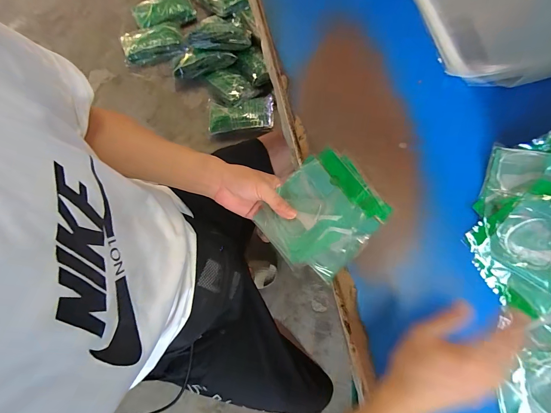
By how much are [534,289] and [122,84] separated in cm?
155.2

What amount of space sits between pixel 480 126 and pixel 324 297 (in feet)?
2.661

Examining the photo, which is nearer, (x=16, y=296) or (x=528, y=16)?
(x=16, y=296)

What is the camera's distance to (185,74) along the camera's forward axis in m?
1.307

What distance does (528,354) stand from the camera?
1.266 ft

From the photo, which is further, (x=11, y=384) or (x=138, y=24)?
(x=138, y=24)

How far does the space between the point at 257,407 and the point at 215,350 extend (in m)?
0.179

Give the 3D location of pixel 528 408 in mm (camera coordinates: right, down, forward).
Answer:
(325, 260, 370)

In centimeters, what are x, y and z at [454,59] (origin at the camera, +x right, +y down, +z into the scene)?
(30.9, -25.4, 49.9)

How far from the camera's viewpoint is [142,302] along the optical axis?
0.365m

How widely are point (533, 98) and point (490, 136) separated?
3.71 inches

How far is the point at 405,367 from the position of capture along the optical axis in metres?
0.317

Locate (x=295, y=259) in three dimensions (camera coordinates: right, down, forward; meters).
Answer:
(0.028, 0.073, 0.401)

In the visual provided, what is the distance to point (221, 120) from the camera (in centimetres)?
123.1

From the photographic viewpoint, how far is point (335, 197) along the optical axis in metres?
0.397

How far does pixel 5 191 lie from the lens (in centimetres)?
21.2

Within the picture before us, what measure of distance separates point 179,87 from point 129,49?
0.277 meters

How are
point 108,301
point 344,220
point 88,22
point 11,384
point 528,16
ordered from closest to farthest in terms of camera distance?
point 11,384
point 108,301
point 344,220
point 528,16
point 88,22

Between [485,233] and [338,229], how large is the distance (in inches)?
9.03

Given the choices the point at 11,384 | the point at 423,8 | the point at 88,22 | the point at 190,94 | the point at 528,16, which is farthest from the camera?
the point at 88,22

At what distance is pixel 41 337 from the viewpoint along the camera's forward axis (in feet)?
0.719

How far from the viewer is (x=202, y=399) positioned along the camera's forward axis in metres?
1.003

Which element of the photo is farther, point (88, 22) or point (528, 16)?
point (88, 22)
